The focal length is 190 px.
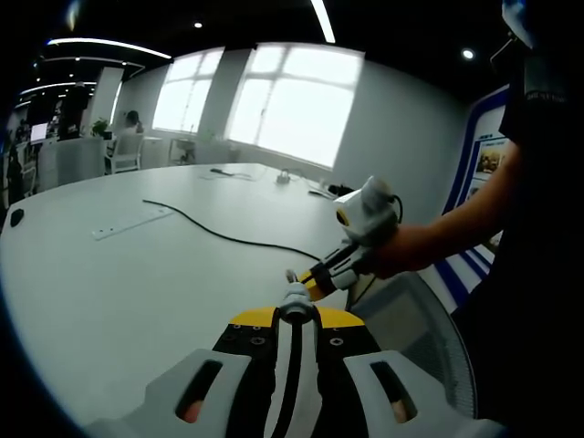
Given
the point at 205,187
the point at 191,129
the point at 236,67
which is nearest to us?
the point at 205,187

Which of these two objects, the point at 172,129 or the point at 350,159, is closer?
the point at 350,159

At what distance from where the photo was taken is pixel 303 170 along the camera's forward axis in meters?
2.677

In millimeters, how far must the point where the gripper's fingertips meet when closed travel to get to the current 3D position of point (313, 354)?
220

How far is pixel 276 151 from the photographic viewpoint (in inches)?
109.58

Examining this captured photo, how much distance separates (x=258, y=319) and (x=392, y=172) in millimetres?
2584

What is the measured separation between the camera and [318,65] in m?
2.198

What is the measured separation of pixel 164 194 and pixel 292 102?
2533 mm

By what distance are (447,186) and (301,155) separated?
2.123 m

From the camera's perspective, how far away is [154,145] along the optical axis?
2.722m

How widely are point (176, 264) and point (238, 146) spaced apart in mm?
2982

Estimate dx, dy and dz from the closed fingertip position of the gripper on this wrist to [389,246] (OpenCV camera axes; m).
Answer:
(0.122, -0.024, 0.120)

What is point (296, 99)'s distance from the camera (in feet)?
8.121

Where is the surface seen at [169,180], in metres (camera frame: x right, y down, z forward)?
(-0.651, -0.212, 0.832)

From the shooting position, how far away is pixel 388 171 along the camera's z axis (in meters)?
2.247

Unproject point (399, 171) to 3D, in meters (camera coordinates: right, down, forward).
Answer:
(1.347, -0.650, 2.191)

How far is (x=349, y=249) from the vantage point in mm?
283

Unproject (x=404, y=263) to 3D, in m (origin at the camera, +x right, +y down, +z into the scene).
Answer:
(0.153, 0.059, 0.235)

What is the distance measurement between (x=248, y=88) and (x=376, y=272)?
136.53 inches

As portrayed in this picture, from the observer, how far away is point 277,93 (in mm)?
2535

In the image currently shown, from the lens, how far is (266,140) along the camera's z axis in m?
2.801

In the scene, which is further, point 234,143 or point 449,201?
point 234,143

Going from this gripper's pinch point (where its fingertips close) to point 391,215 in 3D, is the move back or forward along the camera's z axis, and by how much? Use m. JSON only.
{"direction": "forward", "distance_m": 0.117}

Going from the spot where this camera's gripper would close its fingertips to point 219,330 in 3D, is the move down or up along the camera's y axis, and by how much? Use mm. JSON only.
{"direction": "down", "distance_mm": 117}

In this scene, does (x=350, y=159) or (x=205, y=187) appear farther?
(x=350, y=159)

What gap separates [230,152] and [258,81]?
1338mm

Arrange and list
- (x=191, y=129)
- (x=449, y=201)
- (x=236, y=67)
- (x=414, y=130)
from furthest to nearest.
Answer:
(x=191, y=129) > (x=236, y=67) > (x=414, y=130) > (x=449, y=201)
